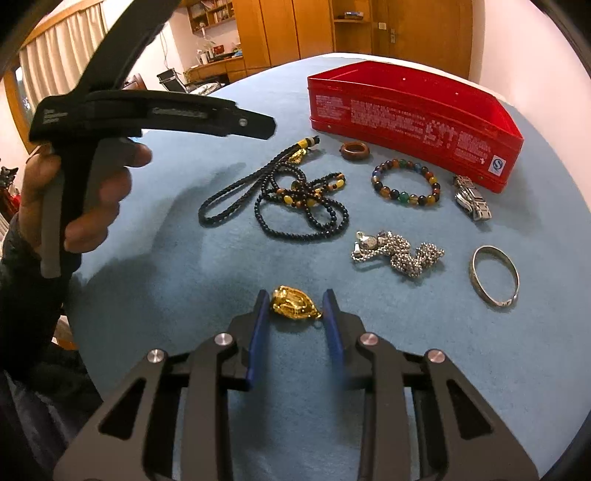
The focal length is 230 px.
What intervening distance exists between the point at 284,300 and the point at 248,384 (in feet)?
0.19

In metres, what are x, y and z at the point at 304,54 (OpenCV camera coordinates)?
(0.077, -1.843, 1.654)

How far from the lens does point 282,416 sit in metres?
0.09

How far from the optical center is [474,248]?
130 millimetres

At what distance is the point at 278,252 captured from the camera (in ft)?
0.48

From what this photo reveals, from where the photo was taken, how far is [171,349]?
0.365ft

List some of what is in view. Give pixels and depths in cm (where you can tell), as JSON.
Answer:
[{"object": "silver chain", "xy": [399, 252]}, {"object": "watch", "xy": [473, 202], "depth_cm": 14.5}, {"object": "red tin", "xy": [417, 122], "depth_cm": 17.5}, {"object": "gold pendant", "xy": [294, 302], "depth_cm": 11.8}, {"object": "dark cord", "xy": [236, 196]}, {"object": "brown ring", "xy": [355, 151]}]

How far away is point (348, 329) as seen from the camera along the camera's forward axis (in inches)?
3.39

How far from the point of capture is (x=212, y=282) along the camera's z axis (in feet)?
0.45

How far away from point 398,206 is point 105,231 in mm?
225

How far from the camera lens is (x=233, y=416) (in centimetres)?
8.7

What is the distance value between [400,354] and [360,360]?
0.02 meters

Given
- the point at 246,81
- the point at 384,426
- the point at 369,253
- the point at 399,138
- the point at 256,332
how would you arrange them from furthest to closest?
the point at 246,81, the point at 399,138, the point at 369,253, the point at 256,332, the point at 384,426

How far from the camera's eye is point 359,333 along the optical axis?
84 millimetres

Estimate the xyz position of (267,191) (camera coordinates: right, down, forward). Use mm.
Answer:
(-23, -41, 179)

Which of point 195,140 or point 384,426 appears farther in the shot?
point 195,140

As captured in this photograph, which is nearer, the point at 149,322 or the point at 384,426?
the point at 384,426

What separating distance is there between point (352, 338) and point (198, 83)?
2851 millimetres
